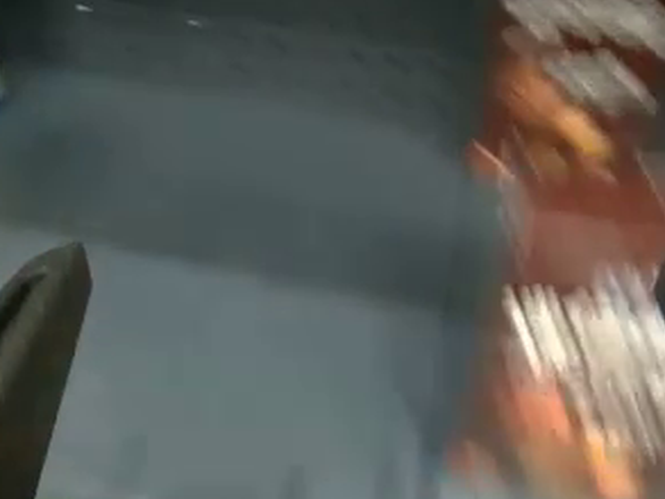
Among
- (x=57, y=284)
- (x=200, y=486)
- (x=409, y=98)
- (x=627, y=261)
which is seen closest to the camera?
(x=57, y=284)

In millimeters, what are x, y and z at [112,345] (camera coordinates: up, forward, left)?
(-48, 365, 109)

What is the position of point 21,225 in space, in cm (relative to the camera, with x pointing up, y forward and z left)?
(1.3, 41.4, 17.4)

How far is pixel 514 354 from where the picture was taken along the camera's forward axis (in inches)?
14.34

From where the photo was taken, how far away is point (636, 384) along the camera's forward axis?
0.337 meters

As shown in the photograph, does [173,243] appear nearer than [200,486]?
No

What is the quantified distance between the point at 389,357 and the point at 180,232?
138 mm

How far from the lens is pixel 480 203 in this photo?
0.429 m

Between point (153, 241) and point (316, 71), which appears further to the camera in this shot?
point (316, 71)

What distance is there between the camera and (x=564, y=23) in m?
0.380

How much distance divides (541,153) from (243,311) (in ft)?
0.625

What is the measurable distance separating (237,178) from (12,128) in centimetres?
15.0

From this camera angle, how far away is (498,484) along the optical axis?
323mm

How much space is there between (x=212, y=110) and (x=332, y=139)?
82 mm

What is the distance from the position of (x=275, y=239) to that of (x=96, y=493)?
0.164 metres

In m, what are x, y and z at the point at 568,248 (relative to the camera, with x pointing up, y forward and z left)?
(0.000, 0.397, -0.126)

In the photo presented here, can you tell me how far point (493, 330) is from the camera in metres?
0.374

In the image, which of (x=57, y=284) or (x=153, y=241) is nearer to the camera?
(x=57, y=284)

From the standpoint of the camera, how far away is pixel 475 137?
1.499 feet

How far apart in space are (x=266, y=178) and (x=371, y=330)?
12.2cm

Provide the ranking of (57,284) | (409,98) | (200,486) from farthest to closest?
(409,98), (200,486), (57,284)

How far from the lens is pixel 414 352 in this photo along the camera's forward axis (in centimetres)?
36.7

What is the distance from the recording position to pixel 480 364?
0.362 metres
